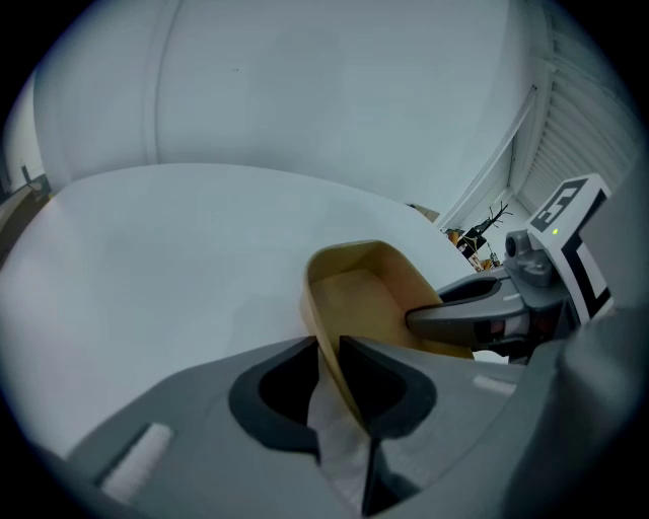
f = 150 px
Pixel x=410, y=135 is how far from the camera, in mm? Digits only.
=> 435
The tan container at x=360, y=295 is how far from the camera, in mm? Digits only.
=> 145
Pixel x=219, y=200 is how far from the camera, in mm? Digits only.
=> 181
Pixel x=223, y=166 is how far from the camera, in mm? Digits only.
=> 250
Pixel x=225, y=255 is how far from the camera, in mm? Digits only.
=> 133
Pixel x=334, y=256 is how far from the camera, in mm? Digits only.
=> 134
